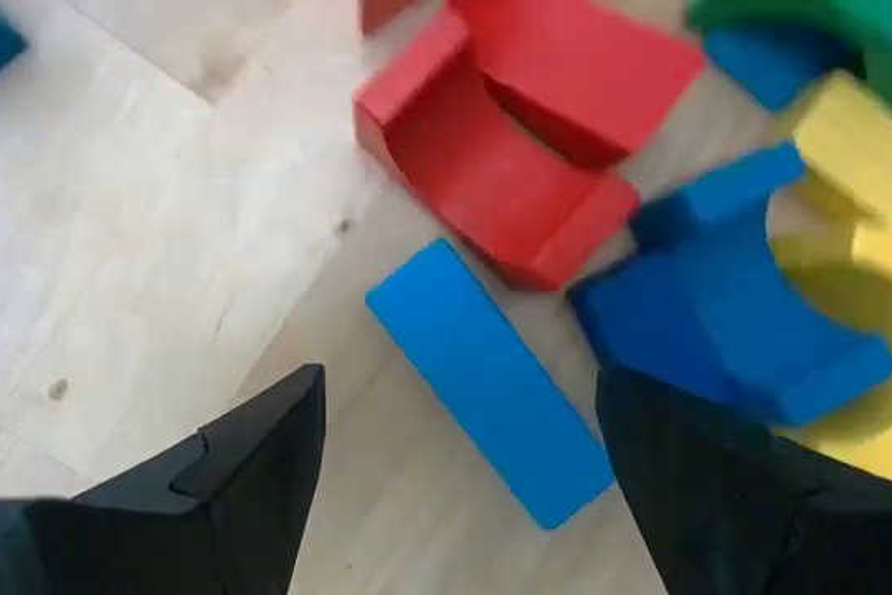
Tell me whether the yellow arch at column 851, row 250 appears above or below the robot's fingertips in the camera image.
The yellow arch at column 851, row 250 appears above the robot's fingertips in the camera image.
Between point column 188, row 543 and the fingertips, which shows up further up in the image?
The fingertips are further up in the image.
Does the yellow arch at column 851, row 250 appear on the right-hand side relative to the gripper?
Yes
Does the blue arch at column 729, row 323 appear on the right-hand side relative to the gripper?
Yes
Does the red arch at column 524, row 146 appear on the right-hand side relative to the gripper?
Yes
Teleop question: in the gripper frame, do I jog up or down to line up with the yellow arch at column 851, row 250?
It's up in the gripper's frame.
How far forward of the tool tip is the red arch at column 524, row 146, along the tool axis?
3.7cm from the fingertips.
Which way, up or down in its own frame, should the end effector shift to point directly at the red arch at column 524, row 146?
It's up in the gripper's frame.
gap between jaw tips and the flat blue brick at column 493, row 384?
About 1.8cm from the flat blue brick at column 493, row 384.
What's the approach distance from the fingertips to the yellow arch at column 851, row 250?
That'd be 2.1cm.
